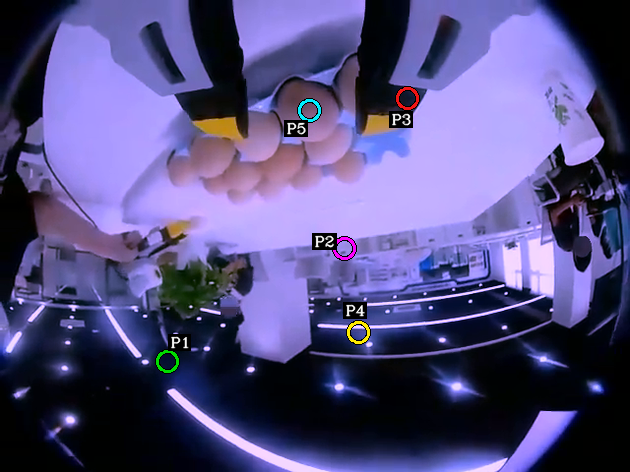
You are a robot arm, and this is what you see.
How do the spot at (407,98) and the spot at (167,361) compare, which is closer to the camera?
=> The spot at (407,98).
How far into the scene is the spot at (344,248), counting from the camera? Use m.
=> Approx. 2.90 m.
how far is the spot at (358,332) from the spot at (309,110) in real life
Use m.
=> Approx. 5.17 m.
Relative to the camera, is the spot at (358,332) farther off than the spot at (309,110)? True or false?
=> True.
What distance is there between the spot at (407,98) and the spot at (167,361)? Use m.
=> Approx. 4.81 m.
